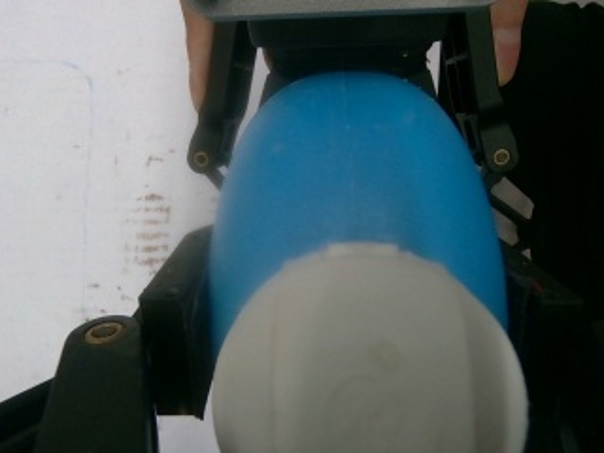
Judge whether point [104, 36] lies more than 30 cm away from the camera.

yes

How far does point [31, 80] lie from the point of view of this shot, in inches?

14.3 in

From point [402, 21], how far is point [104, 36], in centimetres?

34.2 cm

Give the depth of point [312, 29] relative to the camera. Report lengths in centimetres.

11.1 cm

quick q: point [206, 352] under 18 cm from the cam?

yes

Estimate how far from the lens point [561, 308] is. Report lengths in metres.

0.068 m

